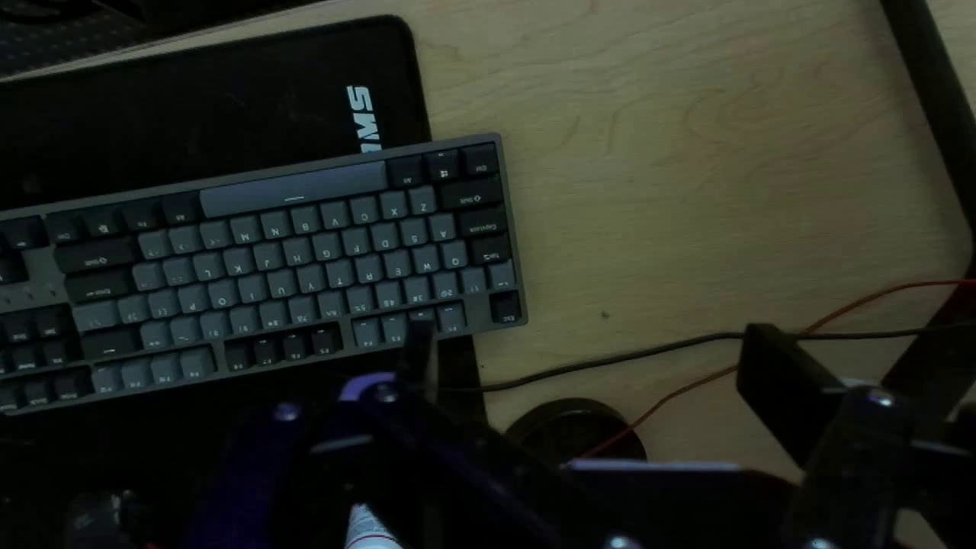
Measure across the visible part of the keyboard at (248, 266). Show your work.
Real size ~ 13.0 cm
Endpoints: (234, 175), (265, 370)
Apparent size = sqrt((265 - 234)**2 + (370 - 175)**2) = 197 px
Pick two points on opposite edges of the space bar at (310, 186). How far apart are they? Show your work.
Real size ~ 11.7 cm
Endpoints: (201, 204), (385, 174)
Apparent size = sqrt((385 - 201)**2 + (204 - 174)**2) = 186 px
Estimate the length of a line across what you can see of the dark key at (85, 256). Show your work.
Real size ~ 5.3 cm
Endpoints: (56, 261), (138, 248)
Apparent size = sqrt((138 - 56)**2 + (261 - 248)**2) = 83 px
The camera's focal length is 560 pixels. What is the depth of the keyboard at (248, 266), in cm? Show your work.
Distance = focal length * real size / apparent size = 560 * 13.0 / 197 = 37.0 cm
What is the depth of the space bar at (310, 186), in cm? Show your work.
Distance = focal length * real size / apparent size = 560 * 11.7 / 186 = 35.2 cm
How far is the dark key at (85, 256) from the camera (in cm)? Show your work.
Distance = focal length * real size / apparent size = 560 * 5.3 / 83 = 35.8 cm
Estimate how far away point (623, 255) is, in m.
0.42
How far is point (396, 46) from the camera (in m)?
0.36
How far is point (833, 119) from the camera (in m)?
0.41
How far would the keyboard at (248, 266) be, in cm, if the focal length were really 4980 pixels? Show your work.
Distance = focal length * real size / apparent size = 4980 * 13.0 / 197 = 328.6 cm
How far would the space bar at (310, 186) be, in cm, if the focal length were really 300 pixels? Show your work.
Distance = focal length * real size / apparent size = 300 * 11.7 / 186 = 18.9 cm
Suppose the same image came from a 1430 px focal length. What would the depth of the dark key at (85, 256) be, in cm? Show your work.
Distance = focal length * real size / apparent size = 1430 * 5.3 / 83 = 91.3 cm
